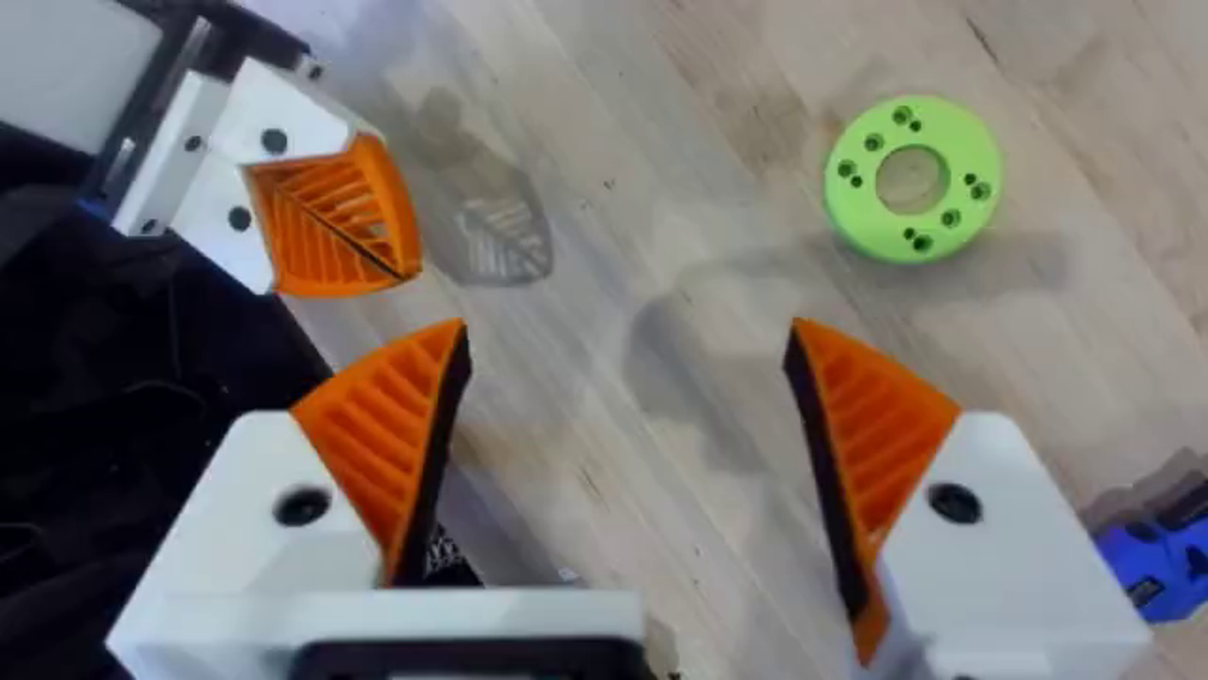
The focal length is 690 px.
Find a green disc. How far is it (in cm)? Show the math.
Position in the image: (910, 174)
Opposite edges: (855, 120), (971, 237)
Apparent size = √((971 − 855)² + (237 − 120)²) = 165 px
Actual size ≈ 8.9 cm
Depth = focal length × actual size ÷ apparent size = 690 × 8.9 ÷ 165 = 37.2 cm
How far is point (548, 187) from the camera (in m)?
0.45
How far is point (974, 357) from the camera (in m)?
0.40
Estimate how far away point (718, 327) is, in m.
0.43
